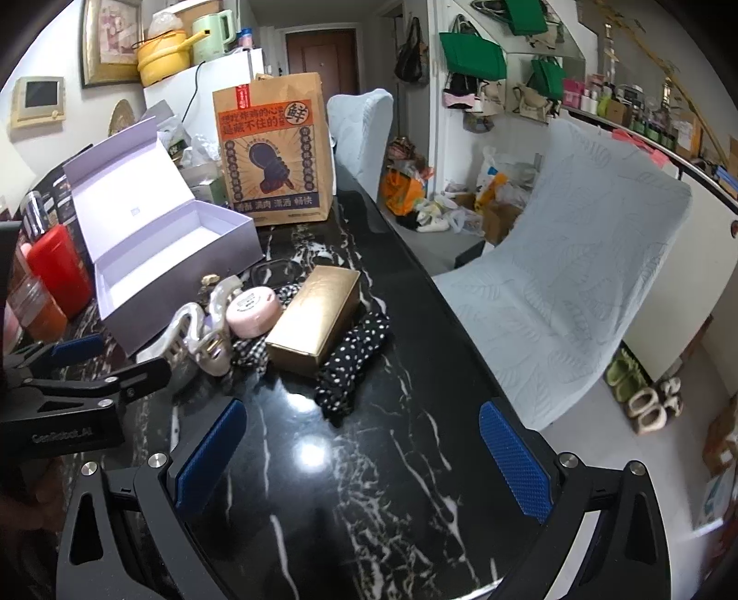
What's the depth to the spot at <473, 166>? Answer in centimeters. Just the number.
188.0

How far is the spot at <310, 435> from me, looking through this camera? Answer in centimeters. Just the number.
18.9

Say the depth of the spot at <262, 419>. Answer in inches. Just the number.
7.8

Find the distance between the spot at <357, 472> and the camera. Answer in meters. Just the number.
0.169

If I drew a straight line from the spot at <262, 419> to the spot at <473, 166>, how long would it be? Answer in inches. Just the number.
90.2

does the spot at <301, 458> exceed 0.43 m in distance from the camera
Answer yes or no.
No.

